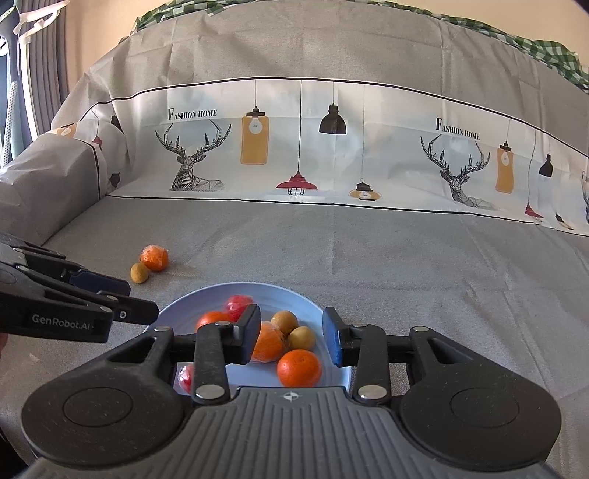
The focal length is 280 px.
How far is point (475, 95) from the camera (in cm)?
46.7
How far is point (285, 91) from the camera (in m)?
0.523
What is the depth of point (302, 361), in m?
0.215
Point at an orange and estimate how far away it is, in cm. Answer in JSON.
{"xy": [299, 368], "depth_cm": 21.2}
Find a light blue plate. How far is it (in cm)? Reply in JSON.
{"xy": [183, 313], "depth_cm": 27.3}
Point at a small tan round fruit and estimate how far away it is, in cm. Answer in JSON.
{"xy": [285, 320], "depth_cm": 26.5}
